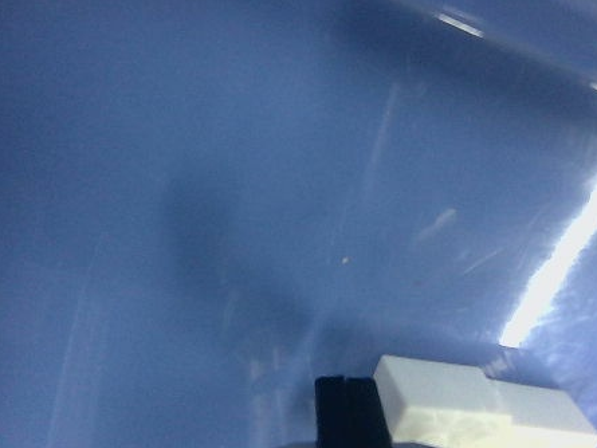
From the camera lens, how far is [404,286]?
6.40 inches

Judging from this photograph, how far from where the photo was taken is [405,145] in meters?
0.142

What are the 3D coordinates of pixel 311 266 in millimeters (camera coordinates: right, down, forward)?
(3, 10, 153)

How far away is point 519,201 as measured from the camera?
0.515 feet

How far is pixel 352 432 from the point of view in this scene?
5.19 inches

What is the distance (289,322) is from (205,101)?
6.3cm

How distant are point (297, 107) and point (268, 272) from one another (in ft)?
0.138

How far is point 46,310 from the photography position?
0.144m

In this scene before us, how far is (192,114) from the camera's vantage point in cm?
12.9

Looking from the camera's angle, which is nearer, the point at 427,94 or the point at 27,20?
the point at 27,20

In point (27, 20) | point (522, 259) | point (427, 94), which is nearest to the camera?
point (27, 20)

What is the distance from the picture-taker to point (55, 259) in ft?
0.453

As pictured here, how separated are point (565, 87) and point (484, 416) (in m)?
0.085

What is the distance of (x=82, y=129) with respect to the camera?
0.125 meters

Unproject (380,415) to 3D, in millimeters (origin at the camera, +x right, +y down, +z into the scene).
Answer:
(18, 42, 139)

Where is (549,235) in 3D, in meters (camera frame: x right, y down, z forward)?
(0.066, 0.003, 0.164)

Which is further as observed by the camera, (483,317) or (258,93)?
(483,317)

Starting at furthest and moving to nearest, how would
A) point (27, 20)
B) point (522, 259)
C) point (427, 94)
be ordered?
point (522, 259) > point (427, 94) > point (27, 20)

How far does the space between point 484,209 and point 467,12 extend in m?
0.051

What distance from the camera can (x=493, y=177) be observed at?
15.2 cm

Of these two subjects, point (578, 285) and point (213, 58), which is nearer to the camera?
point (213, 58)

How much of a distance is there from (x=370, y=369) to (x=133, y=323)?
0.218 feet

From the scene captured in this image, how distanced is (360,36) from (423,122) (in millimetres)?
26
